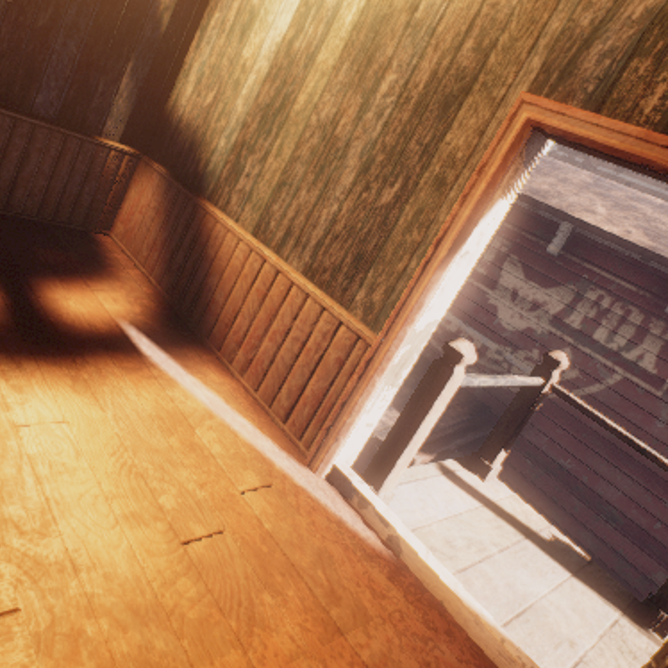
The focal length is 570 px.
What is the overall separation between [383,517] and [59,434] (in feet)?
5.71

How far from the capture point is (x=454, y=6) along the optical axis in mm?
3134

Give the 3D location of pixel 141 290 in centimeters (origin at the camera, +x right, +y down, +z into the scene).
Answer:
(-156, -36, 440)

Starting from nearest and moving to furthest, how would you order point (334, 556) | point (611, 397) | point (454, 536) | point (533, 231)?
point (334, 556) → point (454, 536) → point (611, 397) → point (533, 231)

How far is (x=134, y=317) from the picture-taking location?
3.95 metres

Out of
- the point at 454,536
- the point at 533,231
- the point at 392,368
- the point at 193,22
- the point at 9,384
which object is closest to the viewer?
the point at 9,384

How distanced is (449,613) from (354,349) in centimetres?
134

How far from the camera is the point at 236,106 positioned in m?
4.16

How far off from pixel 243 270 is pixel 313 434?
4.02 ft

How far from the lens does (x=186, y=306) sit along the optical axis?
4.32m

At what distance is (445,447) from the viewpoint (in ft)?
26.5

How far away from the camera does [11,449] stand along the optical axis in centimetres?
233

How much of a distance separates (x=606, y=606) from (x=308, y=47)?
4.17 m

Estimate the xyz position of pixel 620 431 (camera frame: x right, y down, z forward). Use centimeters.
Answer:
(193, 62, 451)

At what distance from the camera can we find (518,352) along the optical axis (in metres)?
8.81

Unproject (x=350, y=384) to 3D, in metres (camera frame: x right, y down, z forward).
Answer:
(0.07, 0.26, 3.34)

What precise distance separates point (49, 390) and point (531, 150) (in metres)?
2.73

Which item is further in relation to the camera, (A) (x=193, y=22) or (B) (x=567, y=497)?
(B) (x=567, y=497)

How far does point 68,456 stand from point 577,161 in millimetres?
17116

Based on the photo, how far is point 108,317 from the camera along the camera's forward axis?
12.3ft

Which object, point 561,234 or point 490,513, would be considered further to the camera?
point 561,234

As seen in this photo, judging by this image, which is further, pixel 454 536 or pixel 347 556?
pixel 454 536

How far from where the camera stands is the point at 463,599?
3.07 meters
